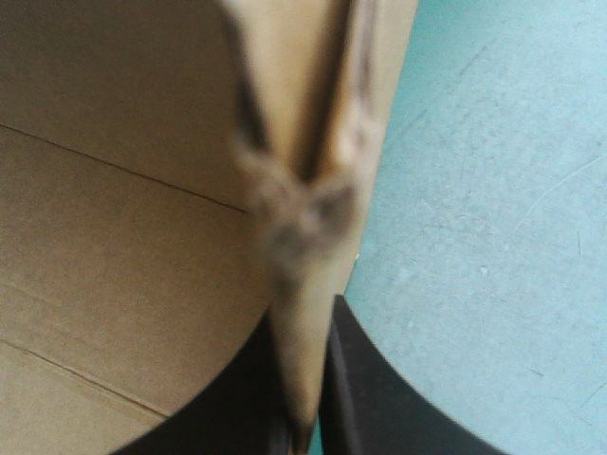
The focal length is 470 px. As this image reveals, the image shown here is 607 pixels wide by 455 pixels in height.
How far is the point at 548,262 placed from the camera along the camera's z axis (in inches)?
8.84

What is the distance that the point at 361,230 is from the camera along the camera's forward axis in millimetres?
234

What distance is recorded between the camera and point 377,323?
22.1 cm

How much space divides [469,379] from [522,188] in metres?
0.098

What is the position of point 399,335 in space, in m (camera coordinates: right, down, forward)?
(0.045, 0.060, 0.218)

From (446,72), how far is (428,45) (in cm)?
2.1

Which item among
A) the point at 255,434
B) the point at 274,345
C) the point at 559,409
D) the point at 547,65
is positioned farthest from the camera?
the point at 547,65

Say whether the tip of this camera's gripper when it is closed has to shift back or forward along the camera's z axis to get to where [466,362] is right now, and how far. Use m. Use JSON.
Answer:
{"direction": "forward", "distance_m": 0.089}

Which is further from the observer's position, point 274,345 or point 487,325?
point 487,325

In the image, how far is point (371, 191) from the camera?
0.243 meters

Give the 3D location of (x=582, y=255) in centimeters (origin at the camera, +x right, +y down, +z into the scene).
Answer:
(13.3, 2.4, 22.4)

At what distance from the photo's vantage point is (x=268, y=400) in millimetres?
73

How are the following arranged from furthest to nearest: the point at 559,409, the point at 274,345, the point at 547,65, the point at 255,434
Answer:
the point at 547,65 → the point at 559,409 → the point at 274,345 → the point at 255,434

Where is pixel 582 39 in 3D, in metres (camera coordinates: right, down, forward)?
(0.159, -0.094, 0.268)

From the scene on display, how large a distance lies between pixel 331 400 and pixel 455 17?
262 millimetres

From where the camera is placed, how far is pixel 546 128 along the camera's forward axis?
25.0cm

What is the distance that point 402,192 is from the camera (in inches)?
9.59

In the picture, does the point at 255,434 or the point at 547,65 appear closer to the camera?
the point at 255,434

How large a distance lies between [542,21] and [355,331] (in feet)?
0.840

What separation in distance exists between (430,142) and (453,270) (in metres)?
0.070

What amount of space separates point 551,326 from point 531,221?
5.1 cm

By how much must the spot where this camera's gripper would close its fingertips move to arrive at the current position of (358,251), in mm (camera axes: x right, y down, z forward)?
(27, -9, 112)

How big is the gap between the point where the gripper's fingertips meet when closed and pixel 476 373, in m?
0.123

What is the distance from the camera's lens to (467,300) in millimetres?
221

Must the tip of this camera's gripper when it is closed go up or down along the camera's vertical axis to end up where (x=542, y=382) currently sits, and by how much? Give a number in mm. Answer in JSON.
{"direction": "down", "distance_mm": 45}

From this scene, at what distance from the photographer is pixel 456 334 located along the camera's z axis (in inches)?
8.52

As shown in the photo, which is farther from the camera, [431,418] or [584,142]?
[584,142]
